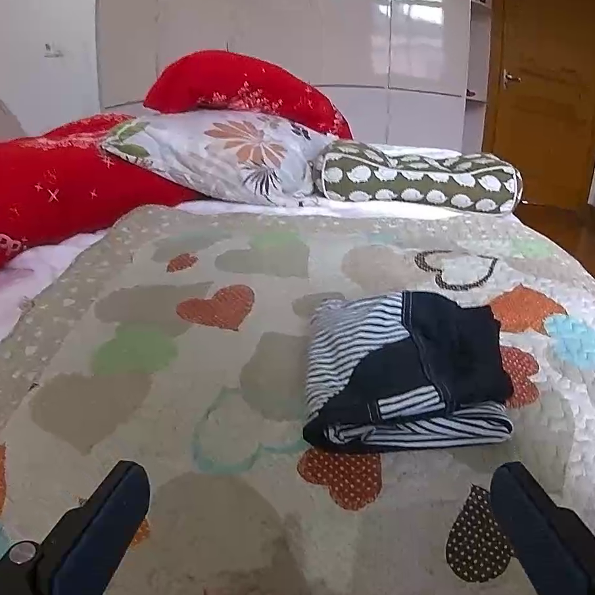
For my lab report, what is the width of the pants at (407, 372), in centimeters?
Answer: About 15.3 centimeters across.
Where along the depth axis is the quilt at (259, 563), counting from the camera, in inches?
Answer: Roughly 8.5 inches from the viewpoint.
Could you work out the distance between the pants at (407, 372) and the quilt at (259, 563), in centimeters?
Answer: About 16.3 centimeters, straight-line.
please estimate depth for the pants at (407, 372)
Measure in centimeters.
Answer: I'd say 28.4 centimeters.
